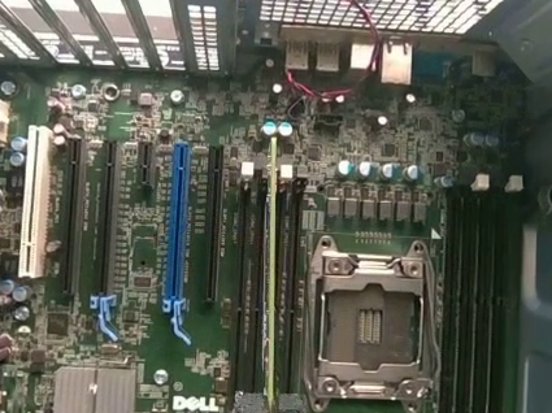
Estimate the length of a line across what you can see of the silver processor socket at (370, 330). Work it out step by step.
Physical size ≈ 8.5 cm
Edges: (369, 399), (373, 255)
Size in the image = √((373 - 369)² + (399 - 255)²) = 144 px
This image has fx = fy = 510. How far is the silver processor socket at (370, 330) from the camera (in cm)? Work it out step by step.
Distance = focal length · physical size / size in the image = 510 · 8.5 / 144 = 30.1 cm
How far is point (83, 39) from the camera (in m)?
0.26
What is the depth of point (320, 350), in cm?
30.0
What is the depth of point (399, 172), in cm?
31.0
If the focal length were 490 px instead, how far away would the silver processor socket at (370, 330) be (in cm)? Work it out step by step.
Distance = focal length · physical size / size in the image = 490 · 8.5 / 144 = 28.9 cm
